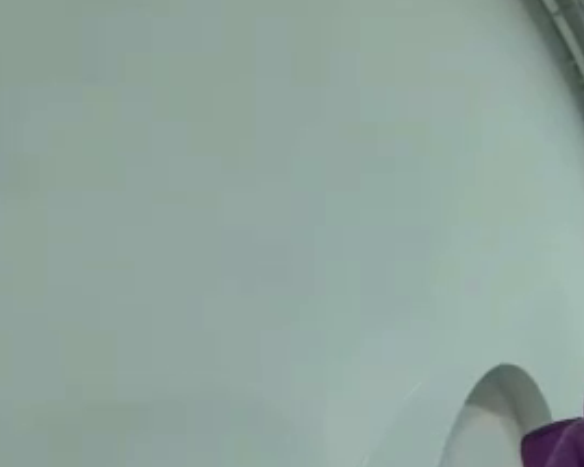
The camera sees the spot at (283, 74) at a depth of 42.8 cm.
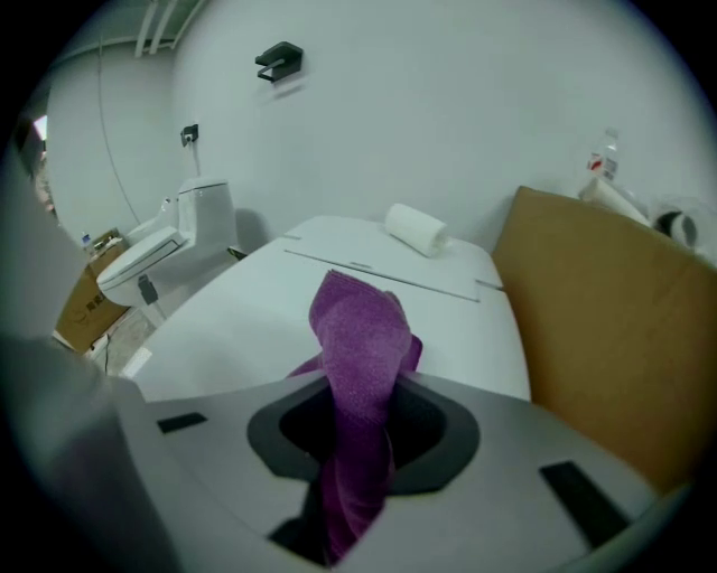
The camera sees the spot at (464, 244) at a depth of 30.5 cm.
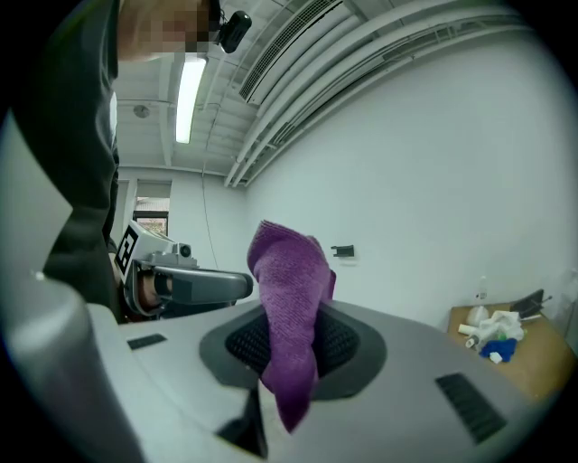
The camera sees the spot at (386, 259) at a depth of 84.7 cm.
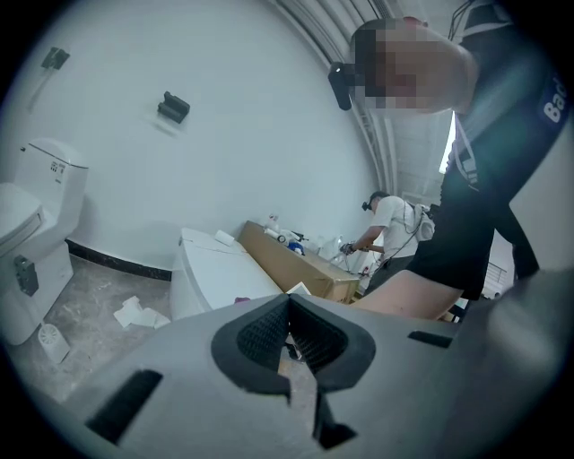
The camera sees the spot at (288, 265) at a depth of 64.9 cm.
